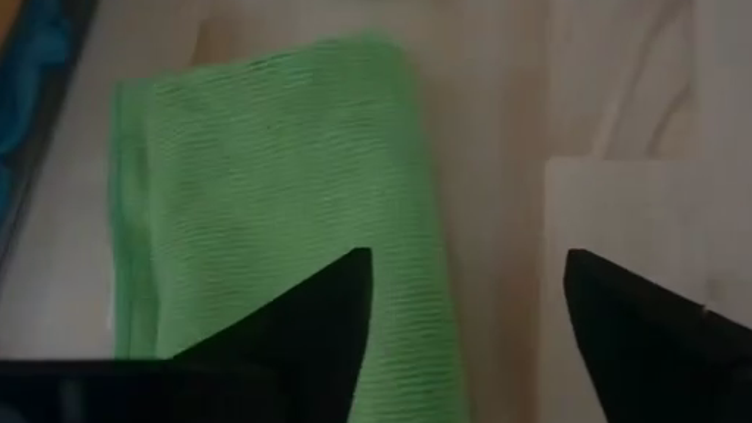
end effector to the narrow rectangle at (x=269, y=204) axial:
0.043 m
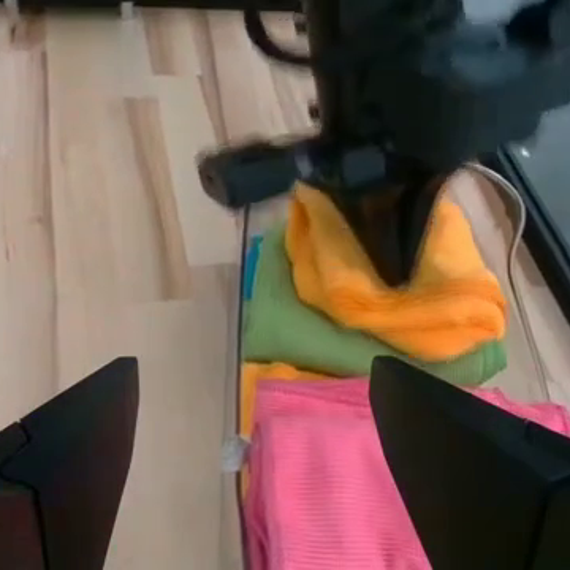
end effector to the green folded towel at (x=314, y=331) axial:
0.165 m
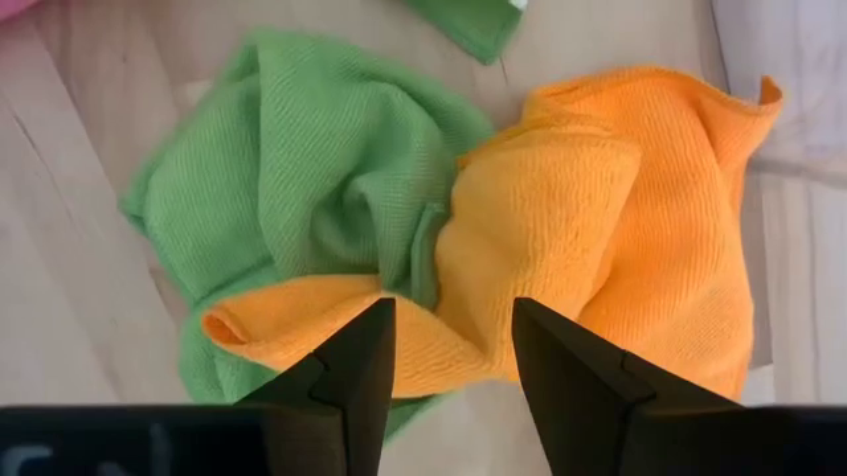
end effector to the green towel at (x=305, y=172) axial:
0.079 m
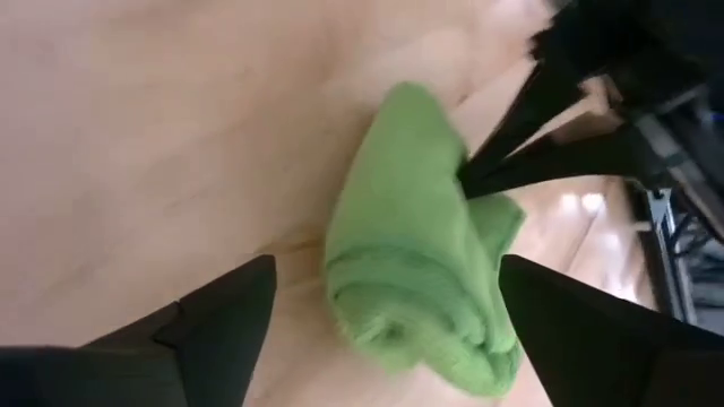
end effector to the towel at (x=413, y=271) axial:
0.022 m
